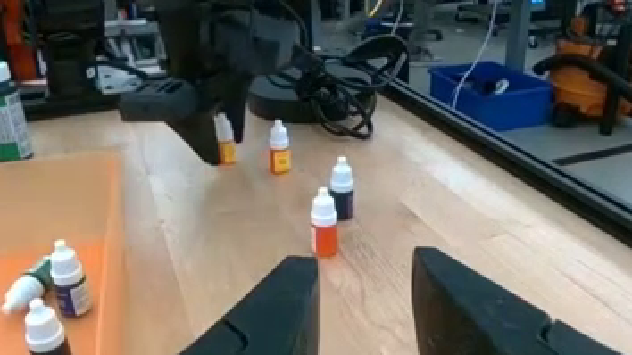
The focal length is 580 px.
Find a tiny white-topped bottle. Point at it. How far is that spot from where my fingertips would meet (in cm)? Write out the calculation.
Where the fingertips would meet: at (366, 269), depth ~ 10.9 cm
Tiny white-topped bottle: at (75, 302), depth ~ 34.5 cm
Ahead = object depth - fingertip depth = 34.5 - 10.9 = 23.6 cm
Right of the fingertips ~ -15.2 cm
Down from the fingertips ~ 6.0 cm
Straight-line distance = sqrt(ahead**2 + right**2 + down**2) = sqrt(23.6**2 + (-15.2)**2 + 6.0**2) = 28.7 cm
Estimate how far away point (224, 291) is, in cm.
36.5
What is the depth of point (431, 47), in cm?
370.4
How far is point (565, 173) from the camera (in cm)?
46.8
